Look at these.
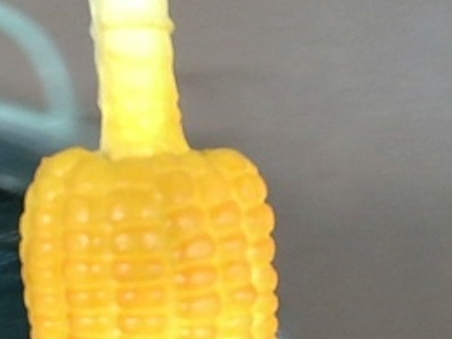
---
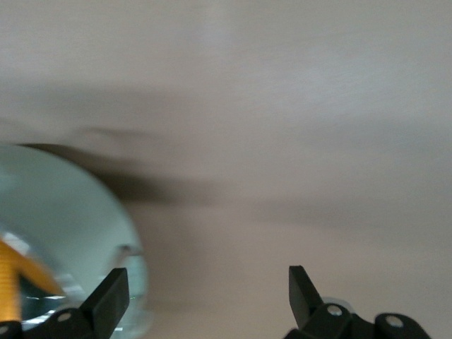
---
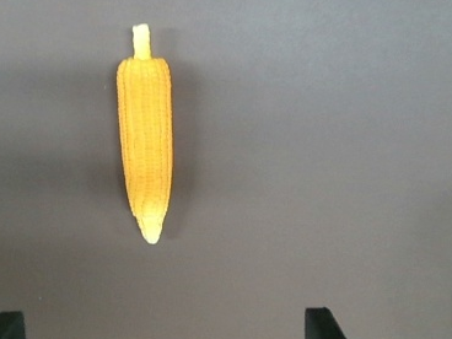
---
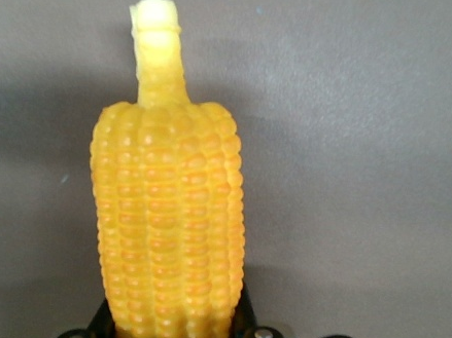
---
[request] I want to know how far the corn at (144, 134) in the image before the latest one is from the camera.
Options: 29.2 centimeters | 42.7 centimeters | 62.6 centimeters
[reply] 42.7 centimeters
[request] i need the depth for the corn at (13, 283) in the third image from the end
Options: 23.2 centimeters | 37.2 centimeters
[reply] 23.2 centimeters
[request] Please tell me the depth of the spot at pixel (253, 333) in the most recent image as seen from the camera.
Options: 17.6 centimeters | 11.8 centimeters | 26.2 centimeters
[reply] 11.8 centimeters
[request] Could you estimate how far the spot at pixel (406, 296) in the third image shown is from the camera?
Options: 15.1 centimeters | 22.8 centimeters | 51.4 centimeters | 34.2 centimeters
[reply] 51.4 centimeters
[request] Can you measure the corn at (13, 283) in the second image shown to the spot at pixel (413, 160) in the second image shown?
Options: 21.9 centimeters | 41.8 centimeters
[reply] 41.8 centimeters
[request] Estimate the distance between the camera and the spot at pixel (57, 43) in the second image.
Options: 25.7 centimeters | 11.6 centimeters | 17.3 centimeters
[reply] 25.7 centimeters
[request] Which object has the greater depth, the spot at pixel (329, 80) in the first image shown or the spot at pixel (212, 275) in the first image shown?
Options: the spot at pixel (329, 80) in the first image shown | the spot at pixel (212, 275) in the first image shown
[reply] the spot at pixel (329, 80) in the first image shown
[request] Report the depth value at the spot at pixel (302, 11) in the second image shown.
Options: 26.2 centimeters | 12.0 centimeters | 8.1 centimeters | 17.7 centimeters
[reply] 26.2 centimeters
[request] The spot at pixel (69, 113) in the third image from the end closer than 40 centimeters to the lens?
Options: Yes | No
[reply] Yes
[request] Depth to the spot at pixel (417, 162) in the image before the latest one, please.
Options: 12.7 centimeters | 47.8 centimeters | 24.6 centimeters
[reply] 47.8 centimeters
